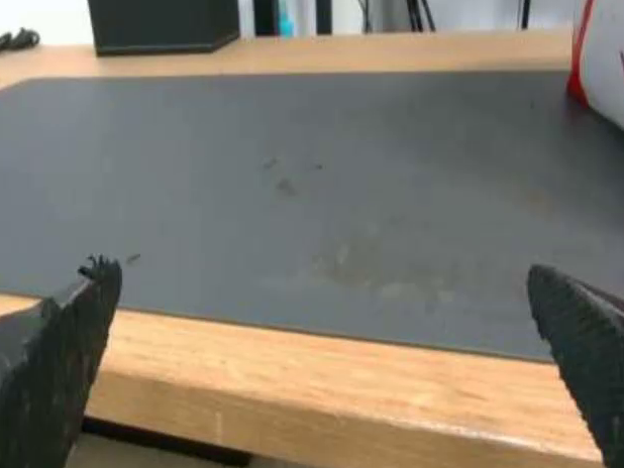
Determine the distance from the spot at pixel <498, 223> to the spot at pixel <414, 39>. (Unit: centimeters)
48.1 cm
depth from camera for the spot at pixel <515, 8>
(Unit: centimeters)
271.5 cm
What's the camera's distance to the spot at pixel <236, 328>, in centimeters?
21.5 cm
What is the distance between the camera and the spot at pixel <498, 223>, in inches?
10.6 in
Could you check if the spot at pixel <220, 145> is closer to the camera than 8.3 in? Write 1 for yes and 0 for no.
0
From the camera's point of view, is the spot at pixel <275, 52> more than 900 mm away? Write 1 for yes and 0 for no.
0
